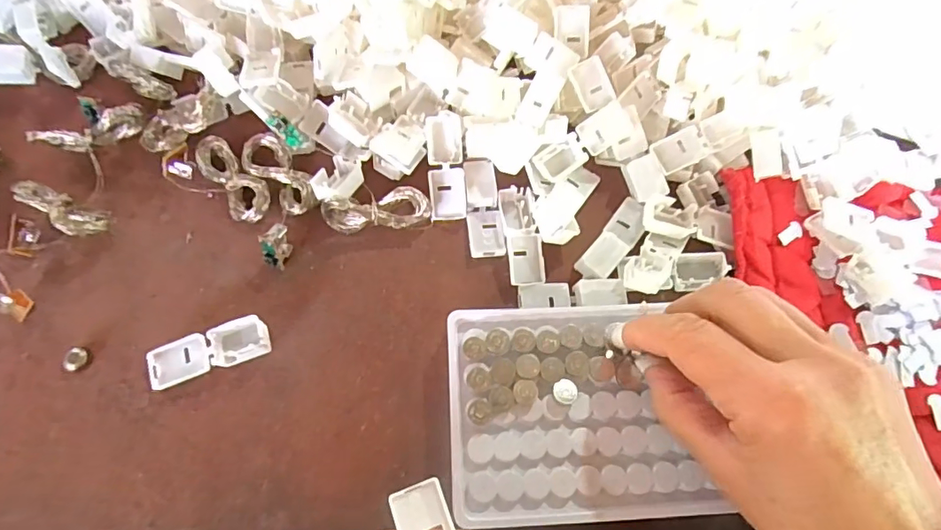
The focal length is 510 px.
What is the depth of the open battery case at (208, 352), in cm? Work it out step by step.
Edges: (147, 371), (269, 330)
Actual span ≈ 6.4 cm
Span in pixels = √((269 - 147)² + (371 - 330)²) = 129 px
Distance = focal length × actual span / span in pixels = 510 × 6.4 / 129 = 25.3 cm
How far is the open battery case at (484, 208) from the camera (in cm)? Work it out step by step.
Edges: (475, 160), (488, 258)
Actual span ≈ 5.5 cm
Span in pixels = √((488 - 475)² + (258 - 160)²) = 99 px
Distance = focal length × actual span / span in pixels = 510 × 5.5 / 99 = 28.3 cm
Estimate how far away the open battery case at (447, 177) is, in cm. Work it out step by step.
Edges: (443, 110), (449, 220)
Actual span ≈ 6.1 cm
Span in pixels = √((449 - 443)² + (220 - 110)²) = 110 px
Distance = focal length × actual span / span in pixels = 510 × 6.1 / 110 = 28.3 cm
